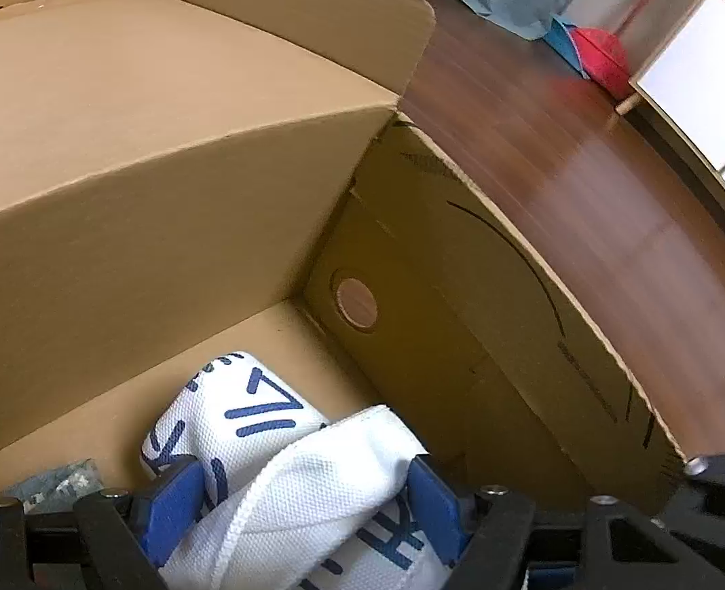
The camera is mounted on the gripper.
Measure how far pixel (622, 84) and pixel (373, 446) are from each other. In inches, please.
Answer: ~71.8in
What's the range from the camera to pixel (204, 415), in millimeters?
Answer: 130mm.
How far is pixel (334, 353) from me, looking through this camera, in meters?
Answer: Estimated at 0.214m.
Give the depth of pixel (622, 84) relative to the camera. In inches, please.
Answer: 59.0in.
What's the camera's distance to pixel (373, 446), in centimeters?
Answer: It's roughly 12.7cm from the lens.
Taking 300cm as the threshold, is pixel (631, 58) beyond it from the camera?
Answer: no
